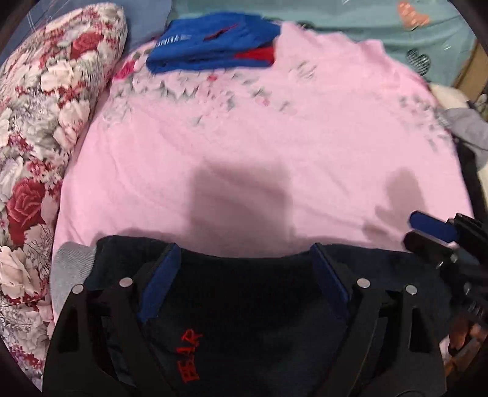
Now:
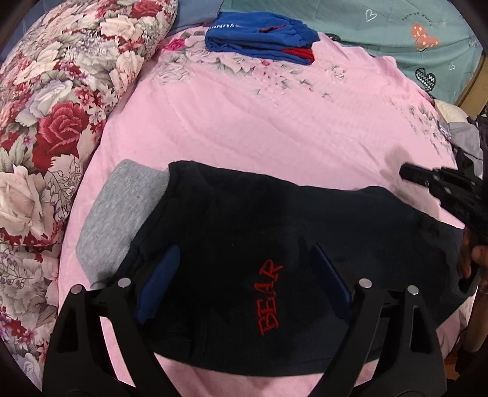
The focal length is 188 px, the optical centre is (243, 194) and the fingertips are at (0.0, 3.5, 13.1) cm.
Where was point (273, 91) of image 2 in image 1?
[215, 115]
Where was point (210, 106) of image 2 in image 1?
[147, 151]
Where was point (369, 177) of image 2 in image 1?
[335, 219]
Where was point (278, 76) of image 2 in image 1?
[223, 94]
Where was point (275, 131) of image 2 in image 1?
[208, 174]
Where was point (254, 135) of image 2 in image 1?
[186, 183]
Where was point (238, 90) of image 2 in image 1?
[175, 124]
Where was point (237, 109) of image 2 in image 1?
[171, 150]
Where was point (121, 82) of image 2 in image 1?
[68, 137]
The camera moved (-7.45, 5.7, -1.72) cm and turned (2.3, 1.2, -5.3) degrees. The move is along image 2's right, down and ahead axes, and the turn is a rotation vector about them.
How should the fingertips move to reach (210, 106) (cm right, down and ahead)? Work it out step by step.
Same point in image 1: (147, 151)
Lens distortion: too large to triangulate
Depth by eye ≈ 21.7 cm
Right of the camera ≈ -4.1 cm
Down from the camera ≈ -11.1 cm
From the fingertips = (right, down, depth) − fingertips = (-4.1, -11.1, 21.7) − (0.0, 3.5, 13.1) = (-4.1, -14.6, 8.6) cm
Between the fingers? no
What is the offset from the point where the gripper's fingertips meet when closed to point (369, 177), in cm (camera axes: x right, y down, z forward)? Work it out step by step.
Same point in image 1: (335, 219)
Lens distortion: too large to triangulate
Depth by eye ≈ 19.8 cm
Right of the camera ≈ 15.9 cm
Down from the camera ≈ -2.2 cm
From the fingertips = (right, down, depth) − fingertips = (15.9, -2.2, 19.8) − (0.0, 3.5, 13.1) = (15.9, -5.7, 6.7) cm
Between the fingers? no
